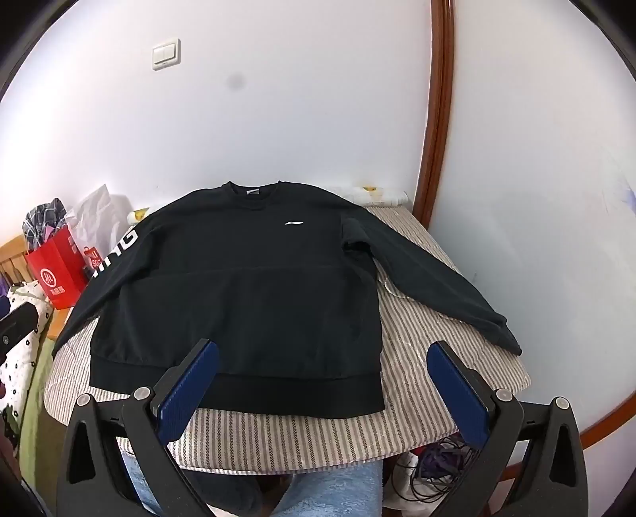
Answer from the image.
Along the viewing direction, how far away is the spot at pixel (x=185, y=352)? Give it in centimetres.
30.1 centimetres
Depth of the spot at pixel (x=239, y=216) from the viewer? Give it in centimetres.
61.6 centimetres
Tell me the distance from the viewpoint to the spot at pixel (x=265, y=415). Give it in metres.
0.252 metres
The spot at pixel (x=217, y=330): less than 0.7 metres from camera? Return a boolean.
true
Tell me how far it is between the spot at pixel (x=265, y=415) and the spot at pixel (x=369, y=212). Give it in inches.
21.5 inches
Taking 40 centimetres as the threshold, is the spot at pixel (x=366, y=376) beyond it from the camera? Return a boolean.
false
